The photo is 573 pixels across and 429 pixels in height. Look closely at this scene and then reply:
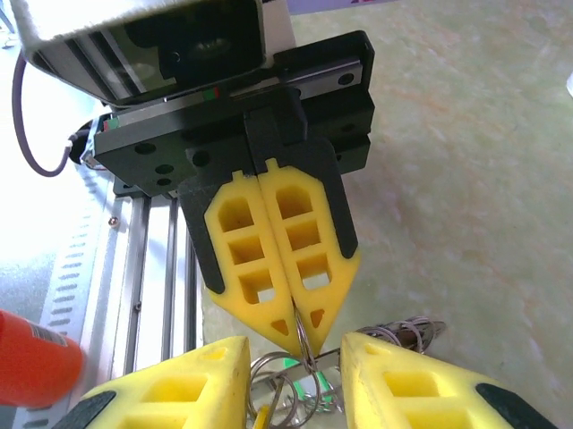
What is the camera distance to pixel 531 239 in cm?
31.3

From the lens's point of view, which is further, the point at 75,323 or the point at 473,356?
the point at 75,323

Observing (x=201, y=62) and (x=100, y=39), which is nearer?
(x=100, y=39)

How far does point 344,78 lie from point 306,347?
0.096 m

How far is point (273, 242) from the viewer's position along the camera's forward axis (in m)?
0.112

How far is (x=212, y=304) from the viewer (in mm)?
301

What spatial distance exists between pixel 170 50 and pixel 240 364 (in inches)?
2.93

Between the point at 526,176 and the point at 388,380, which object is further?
the point at 526,176

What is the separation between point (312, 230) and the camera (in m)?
0.116

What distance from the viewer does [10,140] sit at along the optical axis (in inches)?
17.22

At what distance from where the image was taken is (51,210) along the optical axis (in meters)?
0.370

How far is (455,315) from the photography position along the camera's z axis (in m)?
0.282

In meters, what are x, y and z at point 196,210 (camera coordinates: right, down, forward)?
(-0.030, -0.001, 0.113)

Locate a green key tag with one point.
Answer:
(312,386)

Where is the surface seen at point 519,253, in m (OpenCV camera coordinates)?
(0.205, 0.034, 0.307)

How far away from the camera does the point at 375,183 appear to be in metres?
0.360

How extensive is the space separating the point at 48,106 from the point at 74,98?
0.035 m

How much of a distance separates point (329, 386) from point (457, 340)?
0.108 metres
